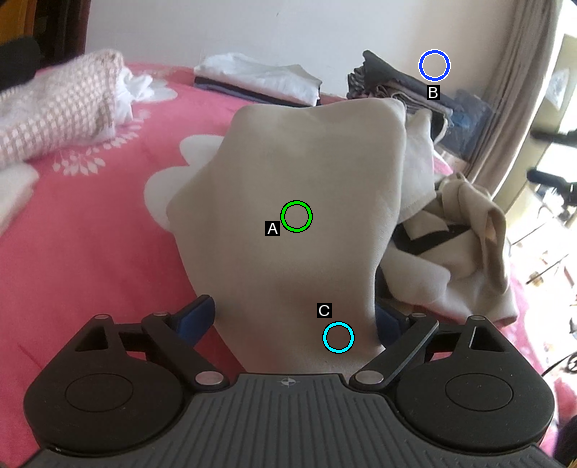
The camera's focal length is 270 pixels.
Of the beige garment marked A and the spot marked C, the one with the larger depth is the beige garment marked A.
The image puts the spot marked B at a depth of 119.5 centimetres.
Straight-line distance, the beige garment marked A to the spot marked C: 6.7 centimetres.
